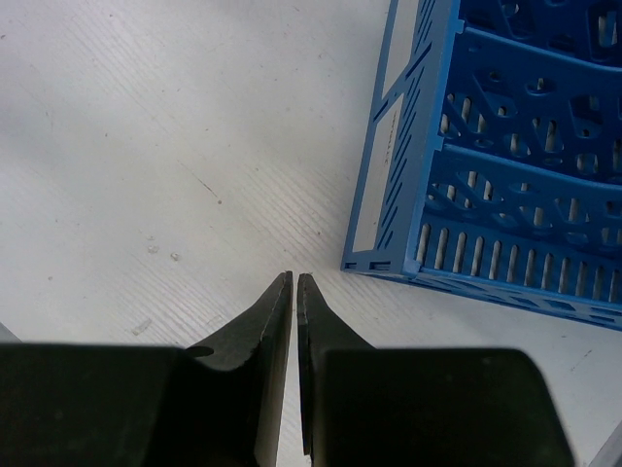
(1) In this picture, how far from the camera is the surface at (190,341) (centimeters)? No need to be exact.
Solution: I'd say 26 centimeters.
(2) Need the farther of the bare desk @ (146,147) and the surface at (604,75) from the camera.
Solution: Probably the bare desk @ (146,147).
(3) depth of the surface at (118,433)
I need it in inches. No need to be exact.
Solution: Roughly 1 inch from the viewpoint.
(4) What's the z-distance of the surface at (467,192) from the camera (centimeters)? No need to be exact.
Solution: I'd estimate 21 centimeters.
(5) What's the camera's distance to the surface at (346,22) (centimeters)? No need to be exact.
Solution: Maybe 29 centimeters.
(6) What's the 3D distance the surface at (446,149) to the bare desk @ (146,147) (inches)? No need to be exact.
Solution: I get 8 inches.
